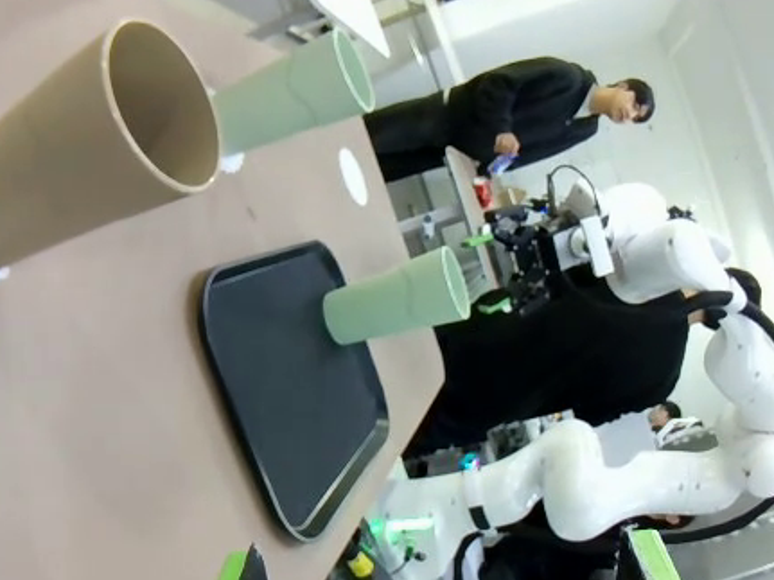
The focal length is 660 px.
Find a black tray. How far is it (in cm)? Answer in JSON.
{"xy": [306, 403], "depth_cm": 66.2}
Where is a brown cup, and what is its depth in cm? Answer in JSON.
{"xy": [114, 139], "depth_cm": 23.3}
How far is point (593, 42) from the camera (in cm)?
432.7
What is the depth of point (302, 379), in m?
0.670
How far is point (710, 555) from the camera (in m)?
3.977
